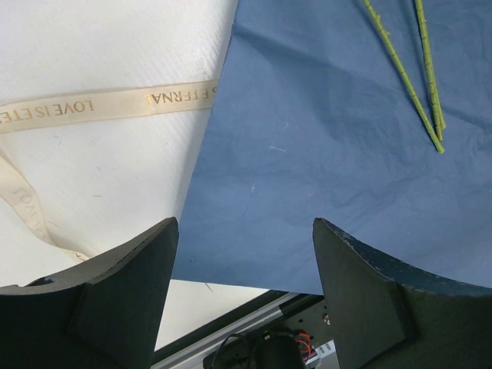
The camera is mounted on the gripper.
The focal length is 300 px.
**Along the tool's pointing axis, how far past the tip is the cream ribbon located at [41, 113], in cm? Reply in plain English.**
Something like 13.8 cm.

**Should the hand be moved left or right to match up with the cream ribbon located at [41, 113]? Reply in plain English.**
Pretty sure it's left.

